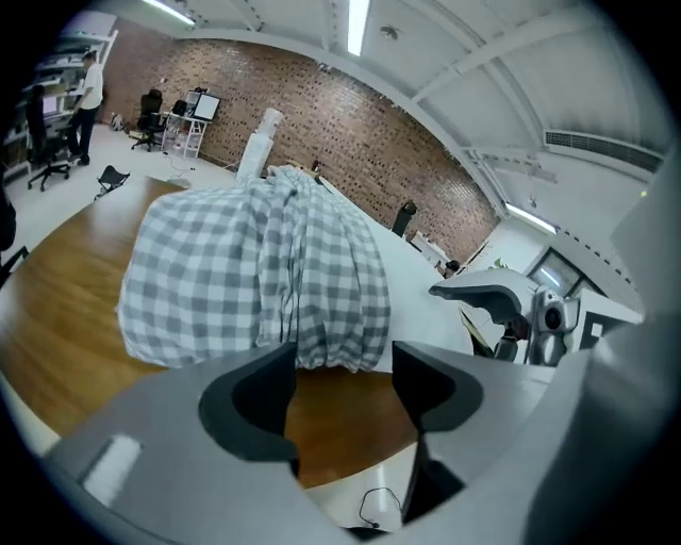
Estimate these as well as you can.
Compute the depth of pixel (448, 172) in camera coordinates. (Unit: feet) Number only.

9.3

hey which is further back, pixel (445, 202) or pixel (370, 147)

pixel (445, 202)

Need depth of pixel (414, 192) from the camera. (Unit: feet) Number only.

10.0

